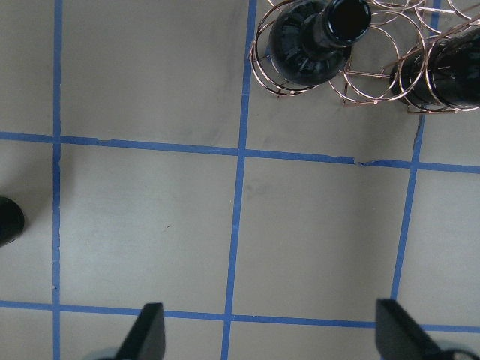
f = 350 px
In the wrist camera, up or down from the end effector centerline, how far is the bottle seen at x=313, y=34?
up 5.9 inches
how far in front of the tool tip is the bottle seen at x=313, y=34, along the approach
3.5 inches
Where is the bottle seen at x=313, y=34 left-right relative to the gripper fingers, and how far?
right 1.5 inches
